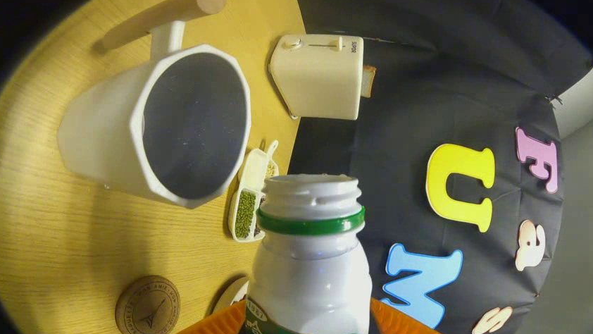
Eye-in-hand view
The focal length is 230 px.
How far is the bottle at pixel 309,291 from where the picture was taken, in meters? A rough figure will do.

approximately 0.07 meters

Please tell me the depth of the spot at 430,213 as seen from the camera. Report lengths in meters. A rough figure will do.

approximately 0.66 meters

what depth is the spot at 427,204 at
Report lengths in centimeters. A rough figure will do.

approximately 67 centimeters

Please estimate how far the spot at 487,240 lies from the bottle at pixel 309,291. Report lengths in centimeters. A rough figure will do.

approximately 90 centimeters

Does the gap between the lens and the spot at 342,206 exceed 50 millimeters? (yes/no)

yes

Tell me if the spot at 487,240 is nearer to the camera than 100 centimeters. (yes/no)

yes

